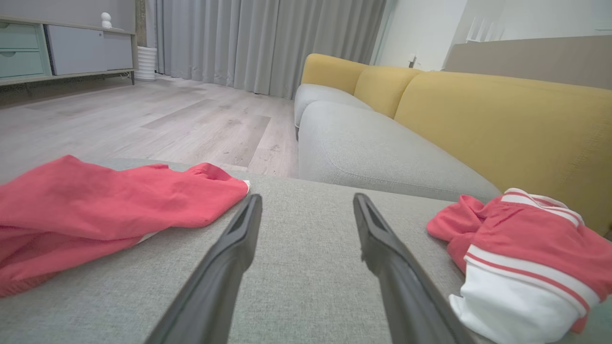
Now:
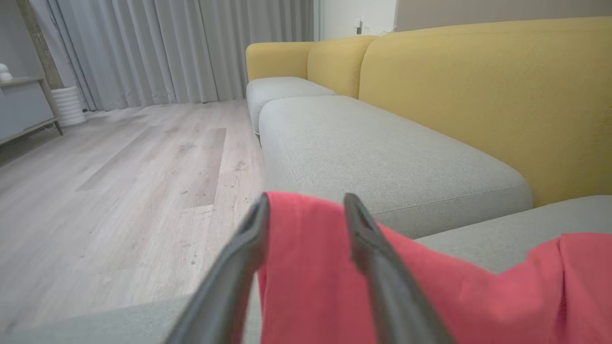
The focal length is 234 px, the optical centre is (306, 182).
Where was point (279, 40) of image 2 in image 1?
[338, 56]
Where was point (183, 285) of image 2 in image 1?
hidden
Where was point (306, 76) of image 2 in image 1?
[352, 92]
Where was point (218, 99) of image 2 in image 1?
[268, 94]
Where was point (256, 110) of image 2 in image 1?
[301, 106]
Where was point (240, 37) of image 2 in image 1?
[304, 47]
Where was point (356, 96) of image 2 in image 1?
[392, 117]
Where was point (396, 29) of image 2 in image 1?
[443, 70]
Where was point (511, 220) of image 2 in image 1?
hidden
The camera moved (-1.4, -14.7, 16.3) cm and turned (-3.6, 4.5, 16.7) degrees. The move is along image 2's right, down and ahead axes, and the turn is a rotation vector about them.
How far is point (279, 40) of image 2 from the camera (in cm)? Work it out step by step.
In image 1: (338, 56)
Lens distortion: small
Without the rotation = (338, 56) rotated by (3.6, -4.5, -16.7) degrees = (280, 35)
Shift in y = 35 − 40 = -5 px, too small to triangulate
Depth ≈ 303.8 cm
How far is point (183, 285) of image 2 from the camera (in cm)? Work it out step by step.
In image 1: hidden, so can't triangulate
Depth ≈ 68.3 cm
